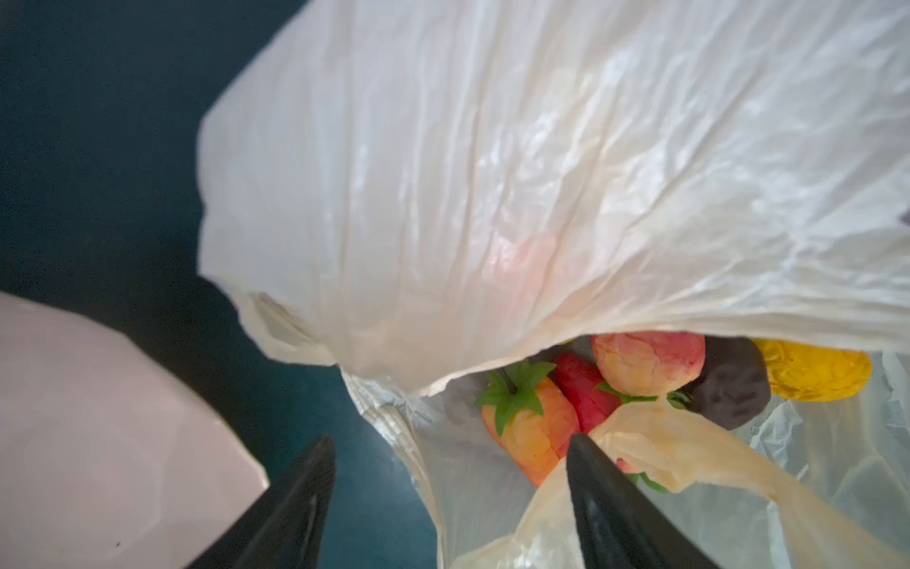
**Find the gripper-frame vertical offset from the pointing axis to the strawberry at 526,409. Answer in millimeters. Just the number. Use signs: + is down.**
40

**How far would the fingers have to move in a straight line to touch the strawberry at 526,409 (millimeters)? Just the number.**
79

